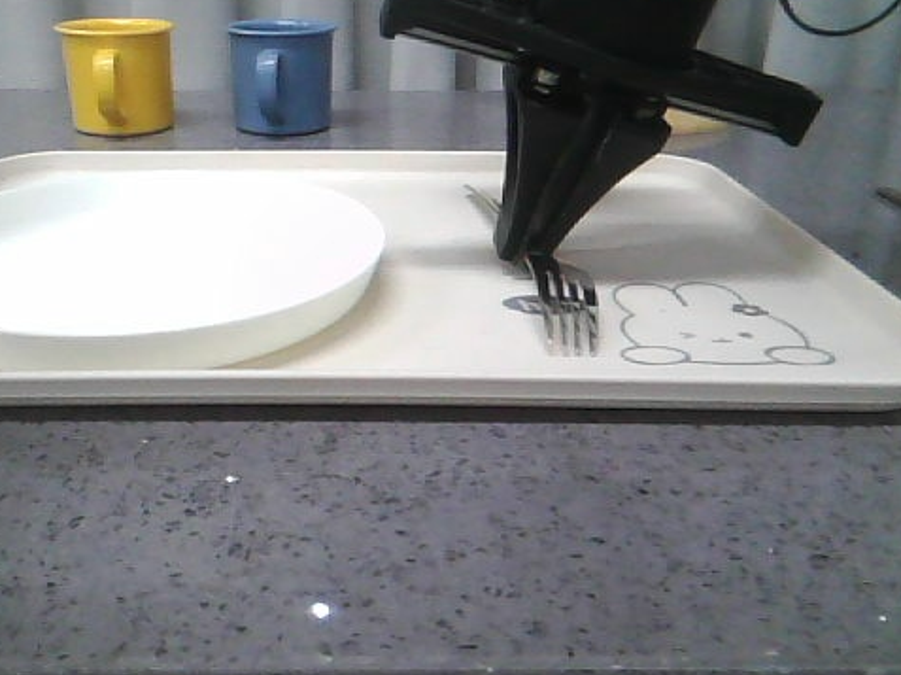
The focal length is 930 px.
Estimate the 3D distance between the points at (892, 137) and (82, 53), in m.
0.67
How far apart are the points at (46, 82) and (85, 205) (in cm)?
40.5
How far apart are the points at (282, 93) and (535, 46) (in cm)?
31.2
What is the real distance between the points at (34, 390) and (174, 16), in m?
0.56
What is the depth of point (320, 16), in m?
0.75
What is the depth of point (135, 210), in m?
0.43
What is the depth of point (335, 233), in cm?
40.1
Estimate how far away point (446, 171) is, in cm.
50.5
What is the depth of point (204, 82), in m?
0.78
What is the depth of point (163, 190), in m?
0.43
